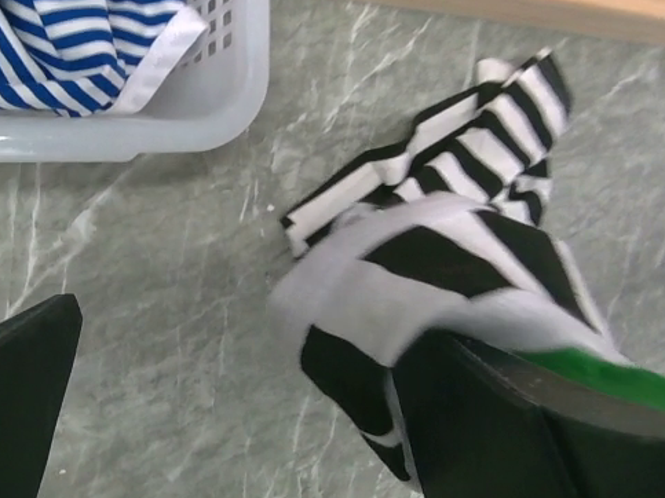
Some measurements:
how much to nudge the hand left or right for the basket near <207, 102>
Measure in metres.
Left by 0.017 metres
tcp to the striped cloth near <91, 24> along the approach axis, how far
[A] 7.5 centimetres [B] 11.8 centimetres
B
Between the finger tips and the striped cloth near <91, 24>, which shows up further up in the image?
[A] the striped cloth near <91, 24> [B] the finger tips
A
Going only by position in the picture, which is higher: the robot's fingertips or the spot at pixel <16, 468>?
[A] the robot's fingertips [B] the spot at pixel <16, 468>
A
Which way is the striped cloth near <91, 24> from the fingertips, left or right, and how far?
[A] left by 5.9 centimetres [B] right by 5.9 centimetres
A
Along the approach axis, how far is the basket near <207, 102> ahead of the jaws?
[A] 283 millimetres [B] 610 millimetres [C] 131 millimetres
C
